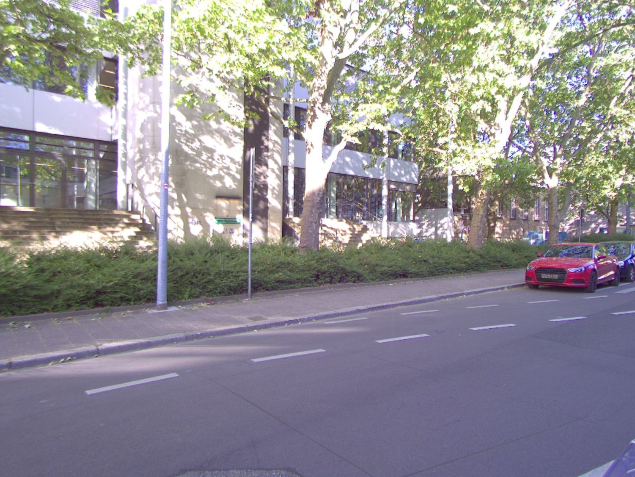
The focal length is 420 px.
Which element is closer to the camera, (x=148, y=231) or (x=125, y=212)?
(x=148, y=231)

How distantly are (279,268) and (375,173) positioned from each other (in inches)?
880

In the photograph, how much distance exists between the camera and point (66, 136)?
1828cm

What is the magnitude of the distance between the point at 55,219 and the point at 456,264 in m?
13.9

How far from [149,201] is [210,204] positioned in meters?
2.40

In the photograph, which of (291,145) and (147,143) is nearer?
(147,143)

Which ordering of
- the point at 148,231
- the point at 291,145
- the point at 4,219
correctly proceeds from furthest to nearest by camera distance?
the point at 291,145
the point at 148,231
the point at 4,219

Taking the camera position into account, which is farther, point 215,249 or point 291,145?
point 291,145

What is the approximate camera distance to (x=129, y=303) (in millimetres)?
7739

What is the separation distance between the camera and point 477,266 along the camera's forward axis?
16061 mm

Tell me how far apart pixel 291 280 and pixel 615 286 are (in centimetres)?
1041

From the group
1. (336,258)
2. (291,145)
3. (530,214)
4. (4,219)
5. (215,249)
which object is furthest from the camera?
(530,214)

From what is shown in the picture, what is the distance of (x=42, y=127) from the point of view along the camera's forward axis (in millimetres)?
17486

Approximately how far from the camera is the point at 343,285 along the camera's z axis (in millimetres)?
11307

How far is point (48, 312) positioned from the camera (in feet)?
22.5

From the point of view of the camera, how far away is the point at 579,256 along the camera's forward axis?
12.6m

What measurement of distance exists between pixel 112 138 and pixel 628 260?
21.6 meters

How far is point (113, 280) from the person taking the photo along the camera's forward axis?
776 cm

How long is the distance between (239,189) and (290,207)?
3.77 meters

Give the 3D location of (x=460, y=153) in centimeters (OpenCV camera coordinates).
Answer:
(585, -334, 1734)

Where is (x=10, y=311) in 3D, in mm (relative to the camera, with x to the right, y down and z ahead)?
(-4905, 1129, 6611)

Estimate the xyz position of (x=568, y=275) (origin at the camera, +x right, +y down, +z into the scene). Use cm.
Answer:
(714, 101, 1214)

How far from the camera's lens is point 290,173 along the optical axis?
2138 centimetres
